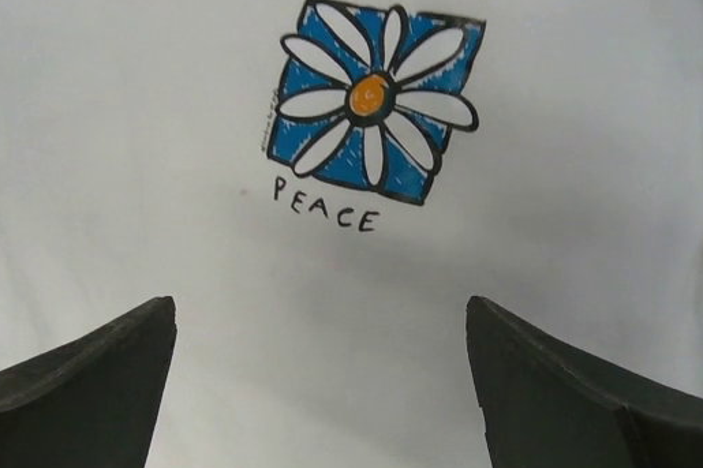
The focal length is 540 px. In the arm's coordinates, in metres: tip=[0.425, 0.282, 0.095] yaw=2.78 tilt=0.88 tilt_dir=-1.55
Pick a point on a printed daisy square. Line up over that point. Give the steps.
Printed daisy square: pixel (370, 109)
Spot straight below the gripper: (394, 279)
Gap right in the image: about -0.010 m
Gap up in the image: about 0.067 m
Image right, in the arm's axes = (cos(yaw), sin(yaw)) = (cos(2.78), sin(2.78)) = (-0.935, 0.354)
Image up, in the arm's axes = (-sin(yaw), cos(yaw)) = (-0.354, -0.935)
Move = gap right * image right + gap up * image up = -0.010 * (-0.935, 0.354) + 0.067 * (-0.354, -0.935) = (-0.014, -0.066) m
Goal = tip + move = (0.425, 0.282) + (-0.014, -0.066) = (0.411, 0.216) m
Distance to move = sqrt((-0.014)^2 + (-0.066)^2) = 0.067 m
Lined up already (within 0.02 m)? 0.067 >= 0.02, so no
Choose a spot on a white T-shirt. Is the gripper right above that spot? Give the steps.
White T-shirt: pixel (321, 127)
Spot straight below the gripper: (394, 279)
Gap right in the image: about -0.032 m
Gap up in the image: about 0.061 m
Image right, in the arm's axes = (cos(yaw), sin(yaw)) = (cos(2.78), sin(2.78)) = (-0.935, 0.354)
Image up, in the arm's axes = (-sin(yaw), cos(yaw)) = (-0.354, -0.935)
Move = gap right * image right + gap up * image up = -0.032 * (-0.935, 0.354) + 0.061 * (-0.354, -0.935) = (0.008, -0.068) m
Goal = tip + move = (0.425, 0.282) + (0.008, -0.068) = (0.433, 0.214) m
Distance to move = sqrt(0.008^2 + (-0.068)^2) = 0.068 m
Lined up (within 0.02 m)? 0.068 >= 0.02, so no
